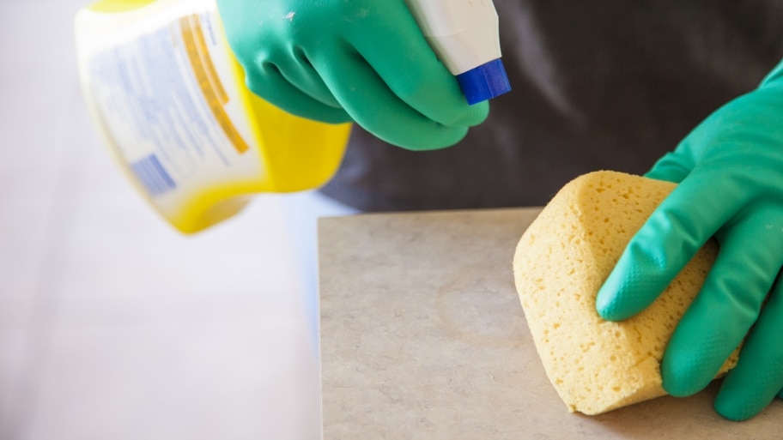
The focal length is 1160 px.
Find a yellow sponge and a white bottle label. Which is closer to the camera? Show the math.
Yellow sponge: pixel (577, 281), depth ≈ 49.7 cm
White bottle label: pixel (173, 109), depth ≈ 56.8 cm
Compare the depths: 49.7 < 56.8
Closer to the camera: yellow sponge
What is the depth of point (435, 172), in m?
0.66
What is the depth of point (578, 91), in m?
0.62
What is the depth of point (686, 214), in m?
0.49
